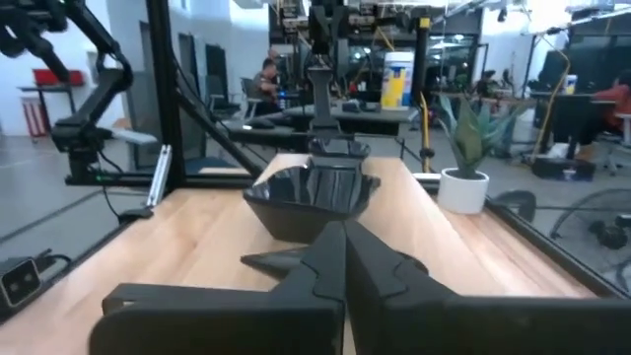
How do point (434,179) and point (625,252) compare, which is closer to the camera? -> Point (434,179)
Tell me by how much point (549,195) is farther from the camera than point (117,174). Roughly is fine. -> About 2380 mm
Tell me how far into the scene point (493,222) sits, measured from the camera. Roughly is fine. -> About 633 mm
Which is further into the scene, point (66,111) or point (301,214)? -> Point (66,111)
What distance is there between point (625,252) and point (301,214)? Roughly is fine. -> About 2261 mm
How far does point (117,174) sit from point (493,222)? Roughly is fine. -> About 888 mm
